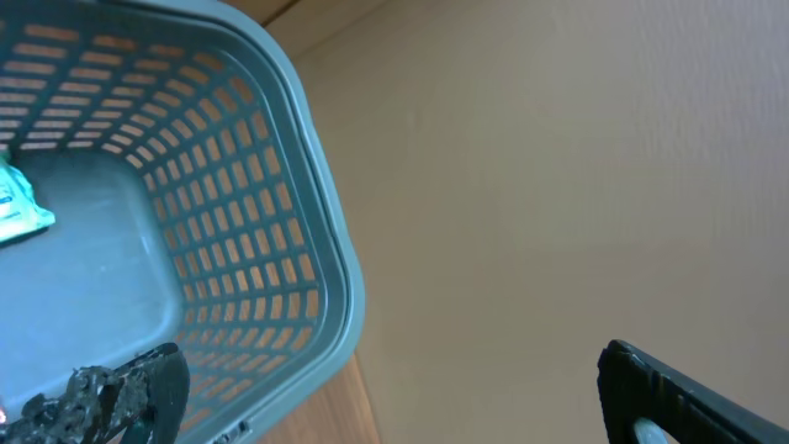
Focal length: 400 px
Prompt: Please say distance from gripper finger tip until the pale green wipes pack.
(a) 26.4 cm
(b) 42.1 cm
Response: (b)

